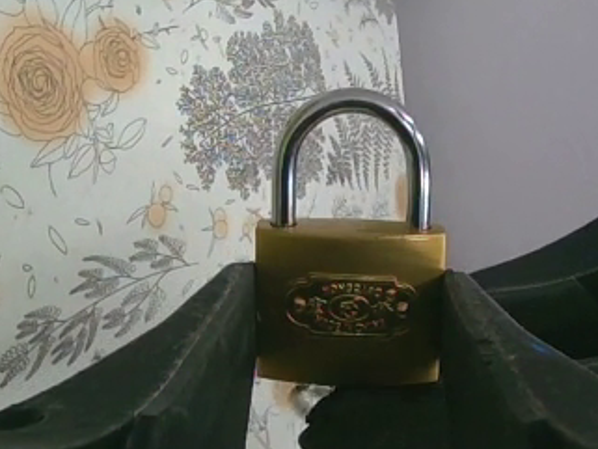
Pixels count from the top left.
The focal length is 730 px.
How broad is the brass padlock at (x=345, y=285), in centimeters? ~3.5 cm
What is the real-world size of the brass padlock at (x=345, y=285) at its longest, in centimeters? ~5.6 cm
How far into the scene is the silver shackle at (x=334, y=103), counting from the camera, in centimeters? ~14.1 cm
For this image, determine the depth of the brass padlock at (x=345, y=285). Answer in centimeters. ~13.5 cm
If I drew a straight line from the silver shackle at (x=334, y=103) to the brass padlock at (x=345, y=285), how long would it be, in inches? ~1.4 in
